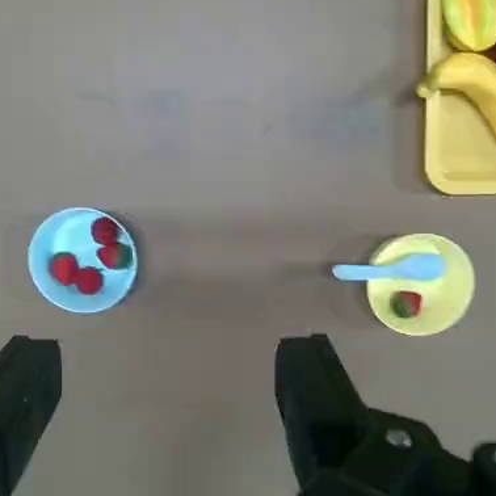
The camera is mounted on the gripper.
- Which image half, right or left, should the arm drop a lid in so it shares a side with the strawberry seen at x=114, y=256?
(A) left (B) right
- A
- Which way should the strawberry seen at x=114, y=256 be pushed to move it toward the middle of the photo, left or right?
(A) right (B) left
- A
